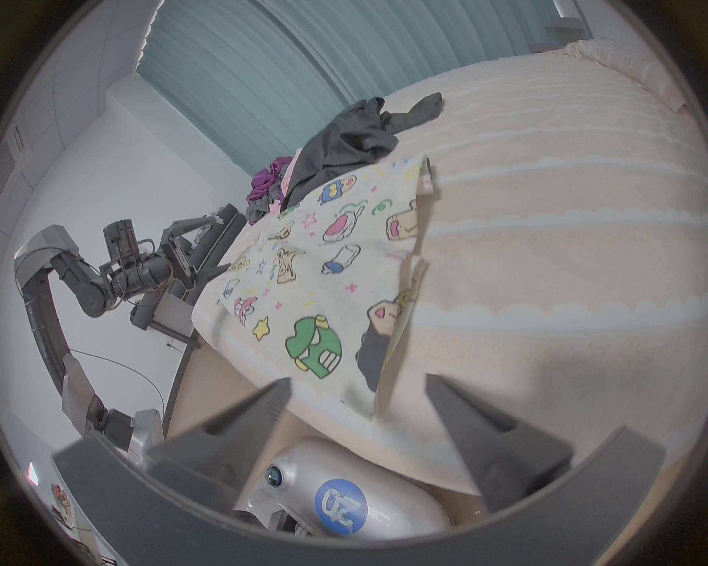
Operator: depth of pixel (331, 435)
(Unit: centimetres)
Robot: ~10.9 centimetres
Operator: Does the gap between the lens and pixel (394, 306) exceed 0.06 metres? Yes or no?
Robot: Yes
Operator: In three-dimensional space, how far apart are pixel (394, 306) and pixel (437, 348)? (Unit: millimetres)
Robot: ~37 millimetres
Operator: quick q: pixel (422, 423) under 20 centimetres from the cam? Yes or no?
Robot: Yes
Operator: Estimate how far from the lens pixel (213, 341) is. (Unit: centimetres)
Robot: ~34.2 centimetres
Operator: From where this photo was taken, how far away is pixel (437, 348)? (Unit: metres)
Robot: ~0.103 metres
